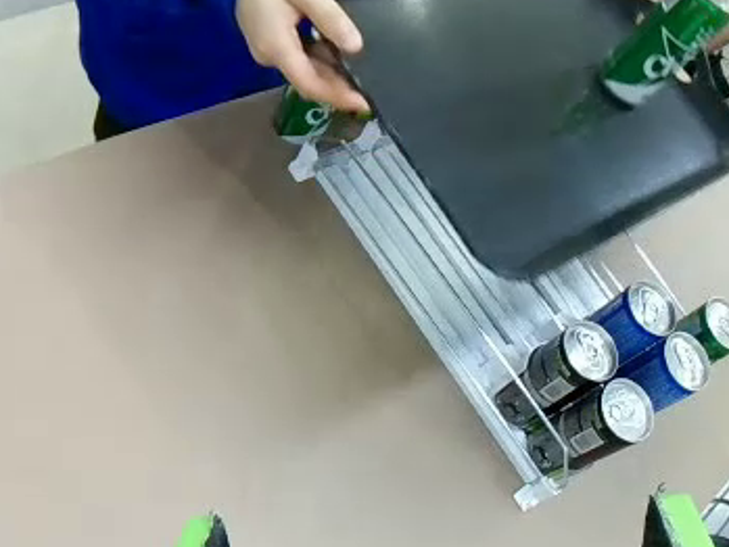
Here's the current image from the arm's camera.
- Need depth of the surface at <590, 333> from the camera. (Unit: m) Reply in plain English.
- Estimated at 0.576 meters.
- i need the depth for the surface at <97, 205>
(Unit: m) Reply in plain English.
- Roughly 0.610 meters.
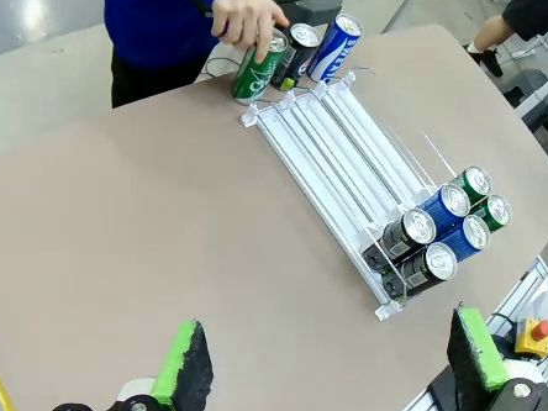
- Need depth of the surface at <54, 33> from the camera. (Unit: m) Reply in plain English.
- Estimated at 1.696 meters.
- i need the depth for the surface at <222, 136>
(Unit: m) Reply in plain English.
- Roughly 0.670 meters.
